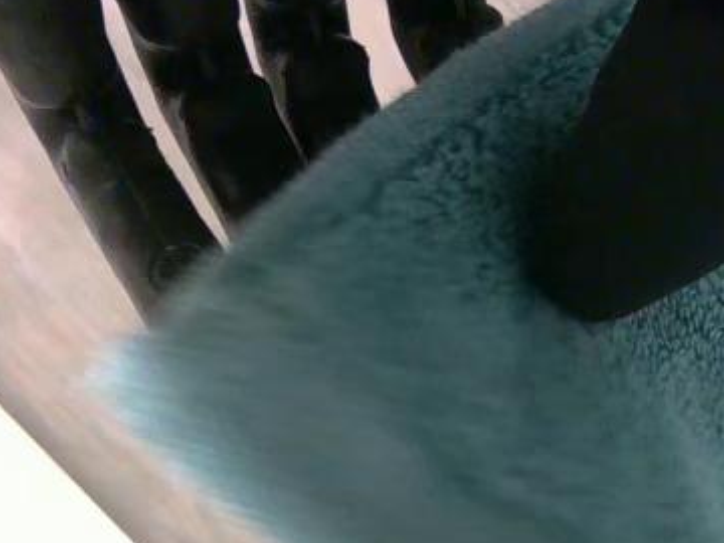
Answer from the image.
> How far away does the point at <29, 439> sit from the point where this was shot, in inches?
26.5 in.
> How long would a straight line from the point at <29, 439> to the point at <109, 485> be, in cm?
7.8 cm.
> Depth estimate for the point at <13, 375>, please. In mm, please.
693 mm.
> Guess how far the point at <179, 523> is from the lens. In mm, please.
667 mm.
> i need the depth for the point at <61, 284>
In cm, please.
69.6 cm.
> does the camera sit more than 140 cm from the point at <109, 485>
No.
